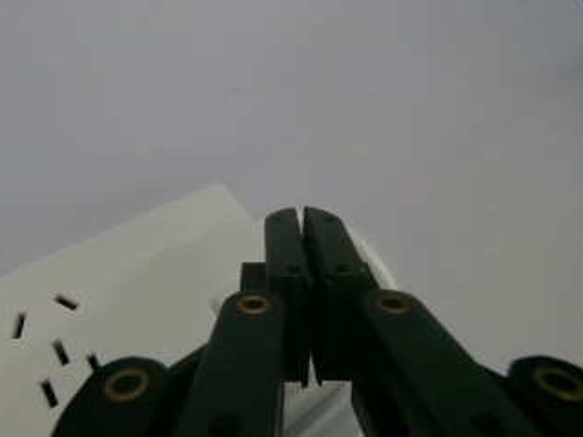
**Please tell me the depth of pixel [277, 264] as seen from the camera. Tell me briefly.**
Its depth is about 3.3 inches.

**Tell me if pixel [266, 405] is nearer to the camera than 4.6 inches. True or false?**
true

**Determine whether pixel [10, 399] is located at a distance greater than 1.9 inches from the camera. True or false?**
true

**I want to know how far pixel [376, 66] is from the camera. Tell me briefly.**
It's about 11.1 inches away.

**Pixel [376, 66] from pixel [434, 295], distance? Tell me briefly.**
approx 7.0 inches

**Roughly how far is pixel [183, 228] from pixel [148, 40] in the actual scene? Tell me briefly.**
~6.9 inches

